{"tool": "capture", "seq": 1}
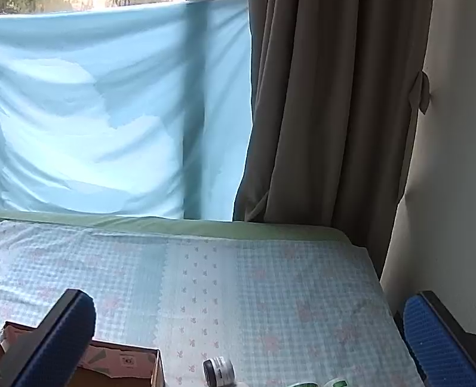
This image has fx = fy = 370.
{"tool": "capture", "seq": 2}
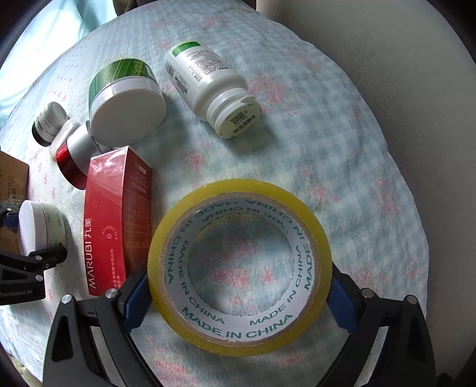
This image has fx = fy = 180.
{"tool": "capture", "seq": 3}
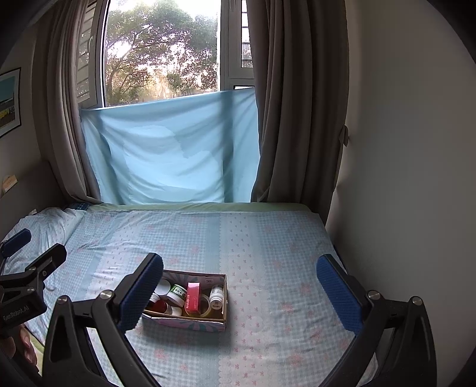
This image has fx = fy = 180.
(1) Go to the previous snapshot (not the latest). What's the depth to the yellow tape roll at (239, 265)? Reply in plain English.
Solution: Somewhere near 10.7 cm.
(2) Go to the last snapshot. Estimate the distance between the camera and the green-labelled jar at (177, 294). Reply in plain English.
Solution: The depth is 53.7 cm.
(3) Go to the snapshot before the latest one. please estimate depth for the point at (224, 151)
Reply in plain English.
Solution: Maybe 12.2 cm.
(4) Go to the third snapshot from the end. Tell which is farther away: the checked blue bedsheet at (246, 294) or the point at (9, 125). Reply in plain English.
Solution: It's the point at (9, 125).
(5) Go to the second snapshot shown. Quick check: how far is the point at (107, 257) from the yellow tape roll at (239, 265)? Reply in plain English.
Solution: They're about 7.7 cm apart.
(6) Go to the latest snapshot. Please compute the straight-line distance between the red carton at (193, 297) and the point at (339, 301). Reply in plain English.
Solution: Straight line: 53.8 cm.
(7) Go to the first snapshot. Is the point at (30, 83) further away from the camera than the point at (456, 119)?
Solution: Yes.
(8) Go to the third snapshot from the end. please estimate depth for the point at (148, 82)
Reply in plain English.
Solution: 110.7 cm or so.
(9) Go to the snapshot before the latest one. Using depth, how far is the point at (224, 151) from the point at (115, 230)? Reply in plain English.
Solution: Looks like 8.5 cm.
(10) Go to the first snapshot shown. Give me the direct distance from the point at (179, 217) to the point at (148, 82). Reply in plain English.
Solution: About 51.2 cm.
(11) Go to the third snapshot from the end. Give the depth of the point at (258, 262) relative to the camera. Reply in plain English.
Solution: Around 92.6 cm.
